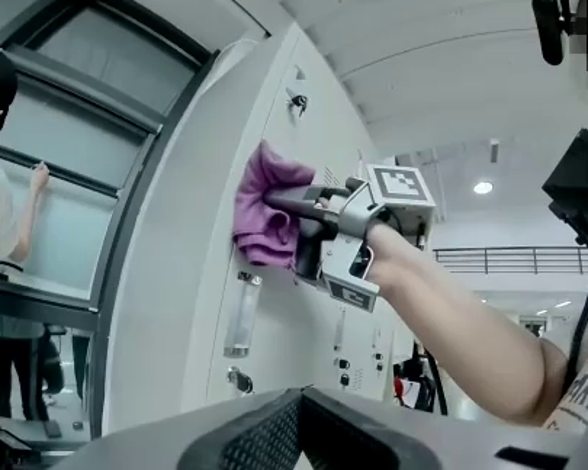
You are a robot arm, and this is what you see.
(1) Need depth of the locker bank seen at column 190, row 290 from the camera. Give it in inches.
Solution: 9.2 in.
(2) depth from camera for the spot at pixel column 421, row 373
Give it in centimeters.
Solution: 194.2 cm.
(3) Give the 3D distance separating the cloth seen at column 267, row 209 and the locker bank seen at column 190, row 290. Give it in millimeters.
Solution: 132 mm.
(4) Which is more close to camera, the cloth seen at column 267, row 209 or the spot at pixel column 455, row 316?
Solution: The spot at pixel column 455, row 316.
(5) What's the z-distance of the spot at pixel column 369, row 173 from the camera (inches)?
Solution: 9.4 in.
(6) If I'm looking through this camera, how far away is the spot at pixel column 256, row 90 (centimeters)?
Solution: 35.6 cm.
